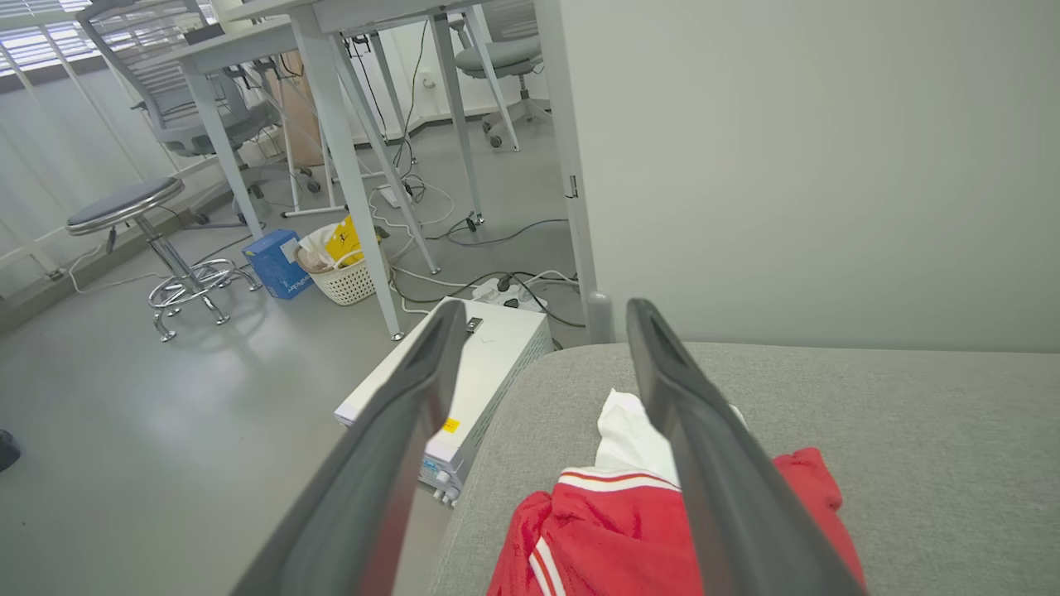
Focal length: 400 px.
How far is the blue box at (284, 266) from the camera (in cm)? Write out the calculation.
Actual span: about 22.1 cm
Edge pixels: (265, 235), (300, 292)
Span in the image = sqrt((300 - 265)^2 + (292 - 235)^2) = 67 px
Depth = focal length * actual span / span in the image = 400 * 22.1 / 67 = 131.9 cm
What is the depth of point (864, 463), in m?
0.272
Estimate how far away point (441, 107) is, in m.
2.996
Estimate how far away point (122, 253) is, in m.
2.096
